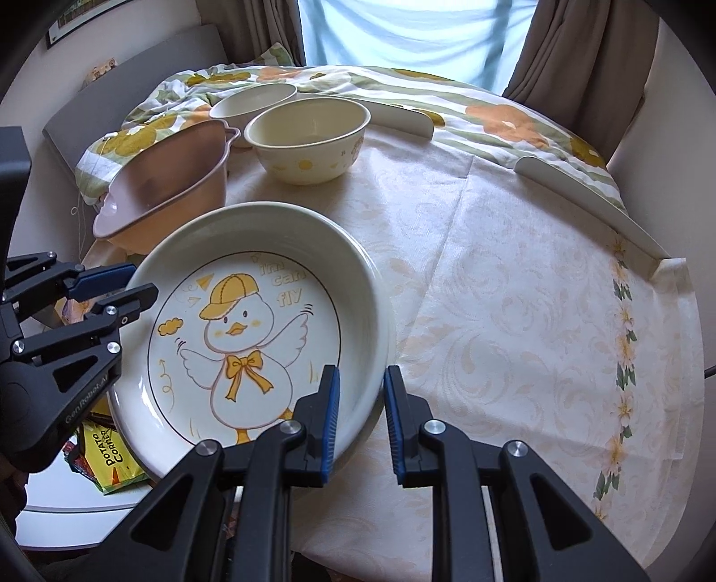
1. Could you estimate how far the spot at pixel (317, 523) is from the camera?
0.118 meters
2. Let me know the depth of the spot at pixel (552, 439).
0.134 meters
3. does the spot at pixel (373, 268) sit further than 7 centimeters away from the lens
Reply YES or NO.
YES
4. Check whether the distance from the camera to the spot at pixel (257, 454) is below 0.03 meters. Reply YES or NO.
NO
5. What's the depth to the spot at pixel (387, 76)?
0.735 meters
